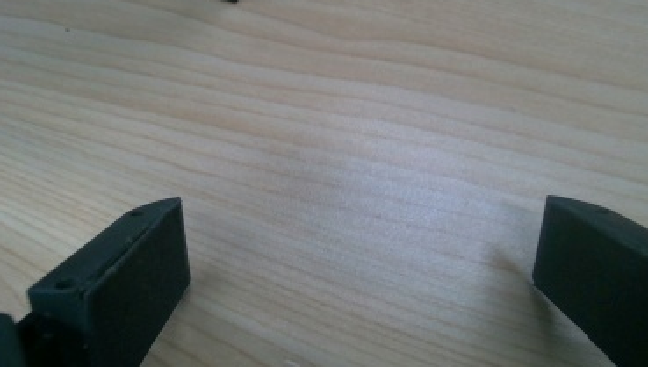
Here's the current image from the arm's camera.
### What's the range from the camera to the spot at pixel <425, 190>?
111 millimeters.

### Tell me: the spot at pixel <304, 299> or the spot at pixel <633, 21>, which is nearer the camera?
The spot at pixel <304, 299>.

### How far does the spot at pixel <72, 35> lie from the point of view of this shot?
140 millimeters.

